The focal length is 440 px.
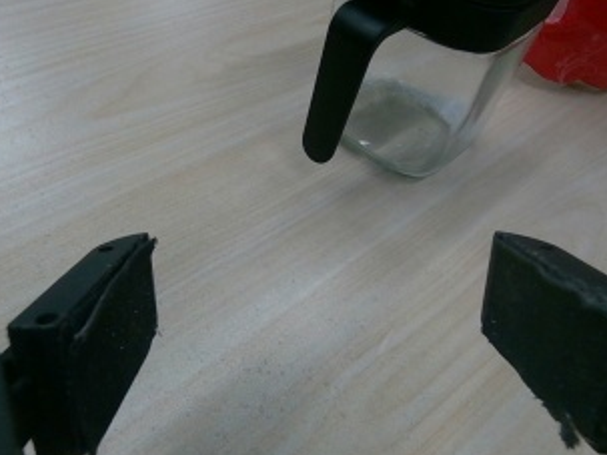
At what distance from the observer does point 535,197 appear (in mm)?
211

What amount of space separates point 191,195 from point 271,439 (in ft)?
0.330

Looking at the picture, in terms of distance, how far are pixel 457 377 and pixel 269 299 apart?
7.0cm

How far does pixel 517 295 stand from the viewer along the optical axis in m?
0.088

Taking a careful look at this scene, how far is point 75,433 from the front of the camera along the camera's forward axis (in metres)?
0.065

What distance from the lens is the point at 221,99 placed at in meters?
0.224

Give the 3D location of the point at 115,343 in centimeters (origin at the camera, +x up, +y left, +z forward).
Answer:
(-2.1, 3.4, 7.6)

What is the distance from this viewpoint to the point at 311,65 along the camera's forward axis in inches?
10.01

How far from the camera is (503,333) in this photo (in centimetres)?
9.2

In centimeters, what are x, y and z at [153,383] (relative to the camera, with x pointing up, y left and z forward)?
(-4.9, 4.7, 13.4)

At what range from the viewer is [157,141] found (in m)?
0.198

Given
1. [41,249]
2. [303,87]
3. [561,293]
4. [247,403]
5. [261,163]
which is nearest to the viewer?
[561,293]

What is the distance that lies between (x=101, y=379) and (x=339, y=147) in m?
0.165

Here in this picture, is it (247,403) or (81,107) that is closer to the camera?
(247,403)

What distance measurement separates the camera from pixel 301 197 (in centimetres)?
19.0

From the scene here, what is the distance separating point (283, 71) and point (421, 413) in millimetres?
189

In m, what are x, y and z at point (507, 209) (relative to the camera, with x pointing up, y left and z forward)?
(0.008, -0.094, 0.203)

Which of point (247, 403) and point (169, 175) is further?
point (169, 175)

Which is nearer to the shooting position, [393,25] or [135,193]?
[393,25]

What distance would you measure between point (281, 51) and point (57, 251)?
0.567 feet

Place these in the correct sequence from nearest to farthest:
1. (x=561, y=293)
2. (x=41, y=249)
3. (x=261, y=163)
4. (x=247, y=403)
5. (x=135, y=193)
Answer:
(x=561, y=293)
(x=247, y=403)
(x=41, y=249)
(x=135, y=193)
(x=261, y=163)

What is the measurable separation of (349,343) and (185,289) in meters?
0.061

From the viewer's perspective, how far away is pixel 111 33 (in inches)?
9.71
